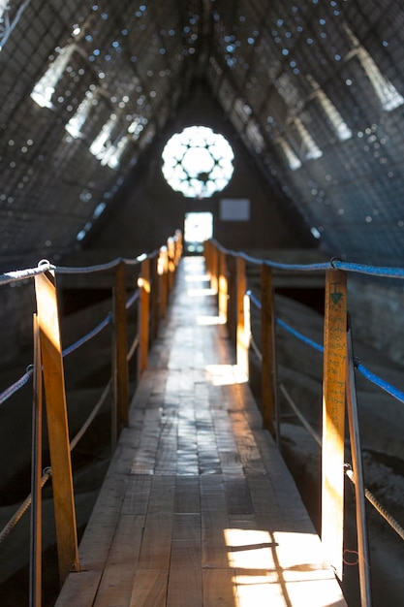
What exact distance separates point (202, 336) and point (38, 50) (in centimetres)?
461

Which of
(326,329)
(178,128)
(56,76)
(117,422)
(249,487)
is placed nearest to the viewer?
(326,329)

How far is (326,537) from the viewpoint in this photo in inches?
112

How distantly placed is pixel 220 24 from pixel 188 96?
6.79m

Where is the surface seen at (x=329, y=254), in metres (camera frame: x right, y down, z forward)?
(4.18, -1.60, 22.56)

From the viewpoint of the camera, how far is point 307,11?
11.0 m

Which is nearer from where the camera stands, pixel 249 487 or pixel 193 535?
pixel 193 535

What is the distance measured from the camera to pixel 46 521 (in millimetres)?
4742

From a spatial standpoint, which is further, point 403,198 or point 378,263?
point 378,263

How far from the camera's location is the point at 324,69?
40.0 feet

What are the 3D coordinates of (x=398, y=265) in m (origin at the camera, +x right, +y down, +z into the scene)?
(4.53, -0.88, 15.88)

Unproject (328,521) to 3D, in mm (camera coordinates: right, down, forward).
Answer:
(516, 884, 2801)

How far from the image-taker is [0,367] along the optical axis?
15023mm

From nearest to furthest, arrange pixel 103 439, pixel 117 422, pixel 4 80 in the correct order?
pixel 117 422 < pixel 103 439 < pixel 4 80

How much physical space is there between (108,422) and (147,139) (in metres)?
17.9

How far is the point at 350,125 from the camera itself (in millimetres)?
12672

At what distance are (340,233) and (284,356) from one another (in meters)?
9.90

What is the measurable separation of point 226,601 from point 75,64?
10760mm

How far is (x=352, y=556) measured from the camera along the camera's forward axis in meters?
4.68

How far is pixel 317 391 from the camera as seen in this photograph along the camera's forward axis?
805 cm

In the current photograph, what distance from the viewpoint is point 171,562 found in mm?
2846

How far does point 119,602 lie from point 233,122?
22.6 metres

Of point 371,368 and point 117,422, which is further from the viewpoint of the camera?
point 371,368
